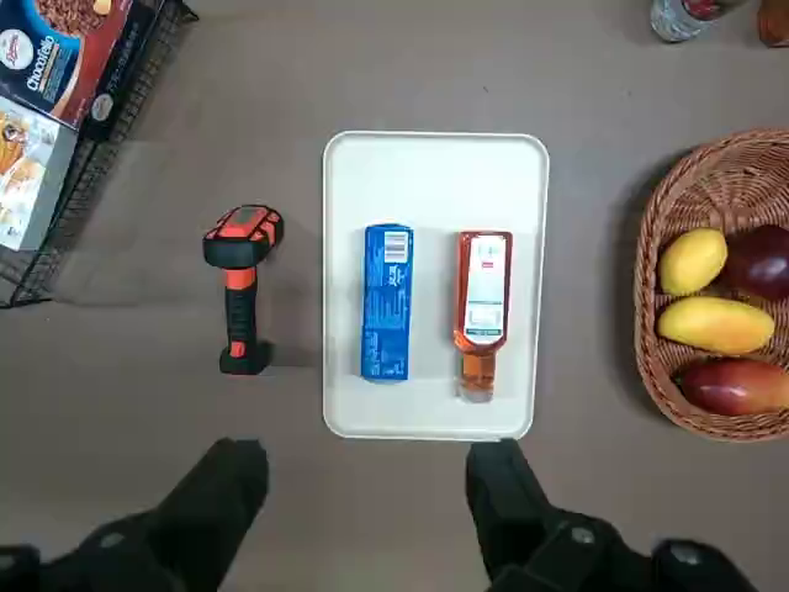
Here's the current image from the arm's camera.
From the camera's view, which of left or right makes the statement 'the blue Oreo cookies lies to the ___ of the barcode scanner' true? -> right
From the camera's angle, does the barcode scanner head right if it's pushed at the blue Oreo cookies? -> yes
